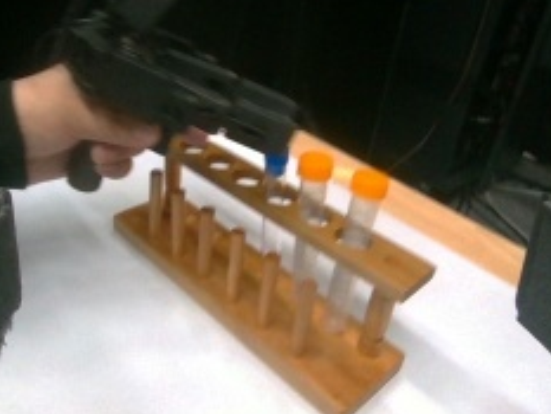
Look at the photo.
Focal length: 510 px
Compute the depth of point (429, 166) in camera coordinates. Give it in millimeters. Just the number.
1693
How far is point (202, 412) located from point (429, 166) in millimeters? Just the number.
1509
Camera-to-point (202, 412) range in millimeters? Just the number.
300
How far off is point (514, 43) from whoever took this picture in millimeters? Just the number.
1744
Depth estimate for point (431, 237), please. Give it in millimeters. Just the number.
528
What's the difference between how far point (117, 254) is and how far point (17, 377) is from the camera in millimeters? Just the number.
110
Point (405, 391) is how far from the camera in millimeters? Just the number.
337
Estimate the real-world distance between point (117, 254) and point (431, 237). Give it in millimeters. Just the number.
305
